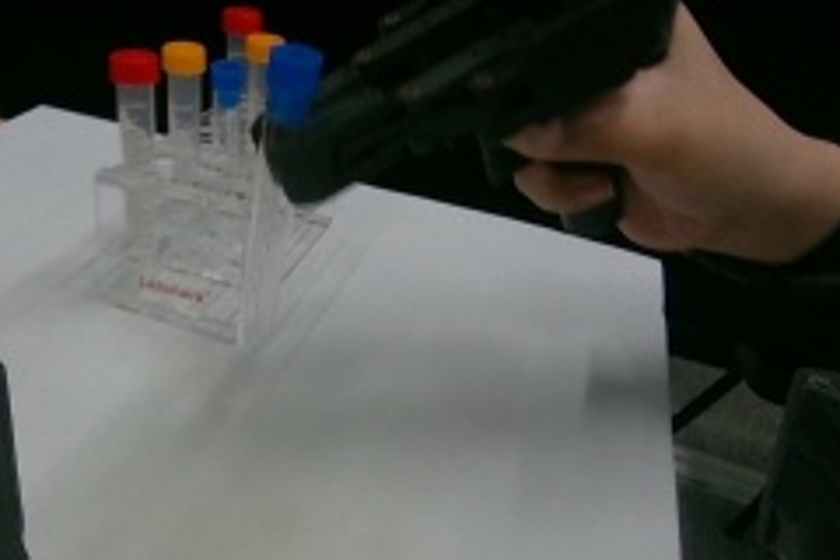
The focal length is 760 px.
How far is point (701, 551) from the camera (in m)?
1.212
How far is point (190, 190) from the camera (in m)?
0.362
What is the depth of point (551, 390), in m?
0.391
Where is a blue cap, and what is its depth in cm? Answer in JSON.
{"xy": [295, 64], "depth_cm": 22.5}
